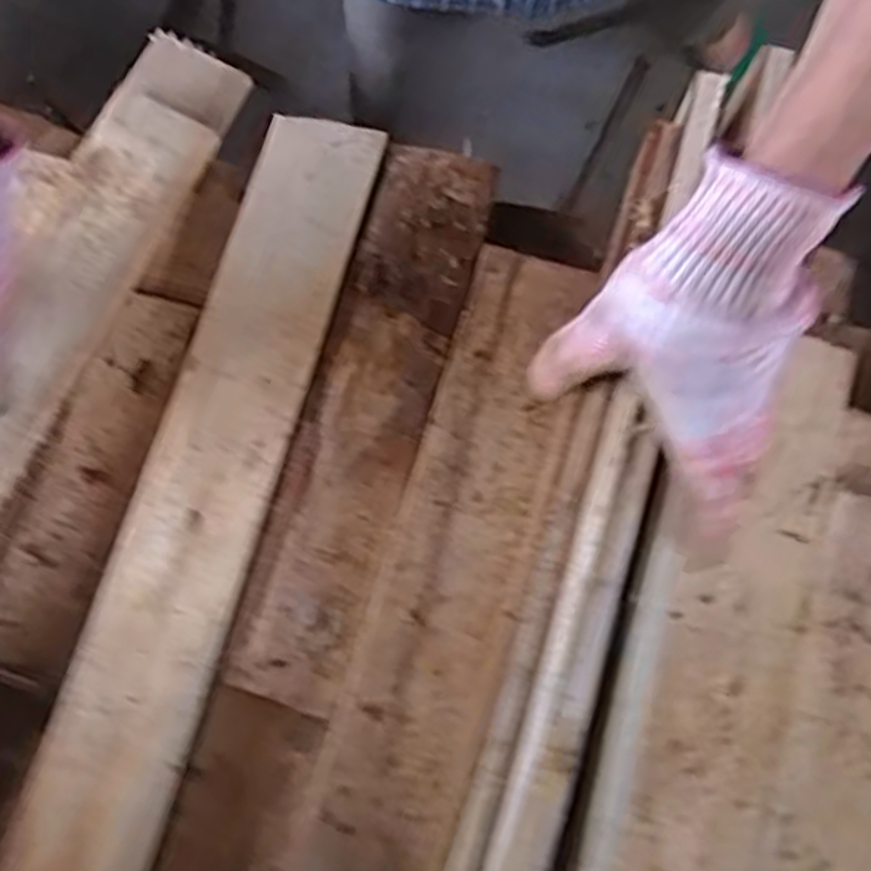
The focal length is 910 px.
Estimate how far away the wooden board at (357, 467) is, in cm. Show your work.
Endpoints: (451, 152), (271, 700)
True span ≈ 32.8 cm
Span in the image = √((451 − 271)² + (700 − 152)²) = 577 px
Distance from the camera = focal length × true span / span in the image = 910 × 32.8 / 577 = 51.7 cm
